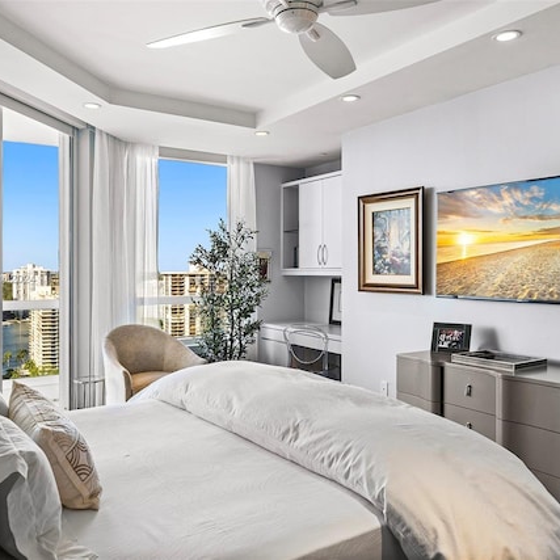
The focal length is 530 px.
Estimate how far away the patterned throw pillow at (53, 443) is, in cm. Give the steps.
Edges: (17, 381), (96, 510)
True span ≈ 44.2 cm
Apparent span = √((96 - 17)² + (510 - 381)²) = 151 px
Distance from the camera = focal length · true span / apparent span = 530 · 44.2 / 151 = 155.1 cm
